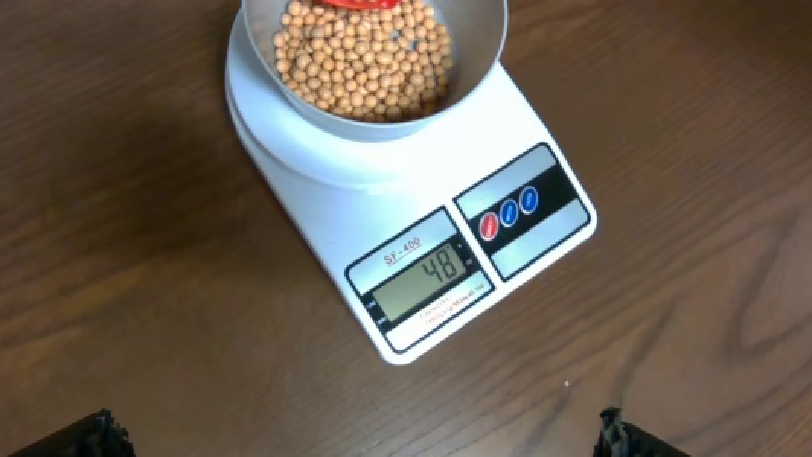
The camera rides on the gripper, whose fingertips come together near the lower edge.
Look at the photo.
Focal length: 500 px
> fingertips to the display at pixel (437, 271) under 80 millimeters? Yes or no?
no
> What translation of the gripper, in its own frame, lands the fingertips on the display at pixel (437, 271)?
right: 4.0 centimeters, down: 4.6 centimeters and forward: 17.5 centimeters
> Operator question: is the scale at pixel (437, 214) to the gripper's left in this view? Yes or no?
no
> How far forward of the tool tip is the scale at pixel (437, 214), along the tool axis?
about 18.9 centimeters
